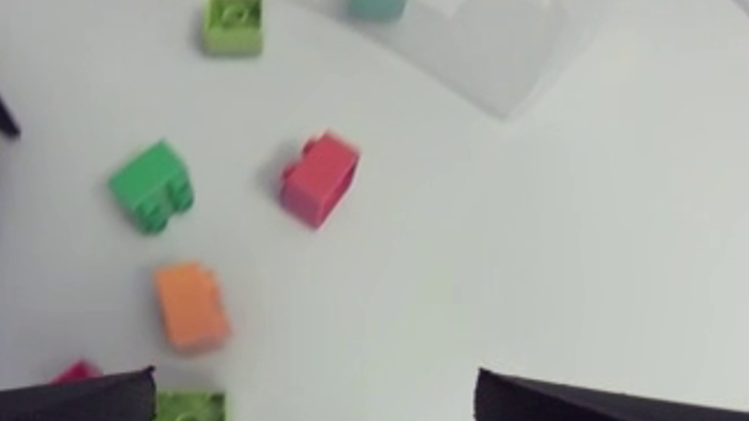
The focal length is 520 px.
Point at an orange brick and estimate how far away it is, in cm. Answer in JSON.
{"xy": [196, 323], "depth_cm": 19.8}
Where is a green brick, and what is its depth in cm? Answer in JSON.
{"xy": [233, 14], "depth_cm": 26.9}
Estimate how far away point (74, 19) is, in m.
0.28
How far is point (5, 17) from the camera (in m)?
0.28
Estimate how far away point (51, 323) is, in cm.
22.2
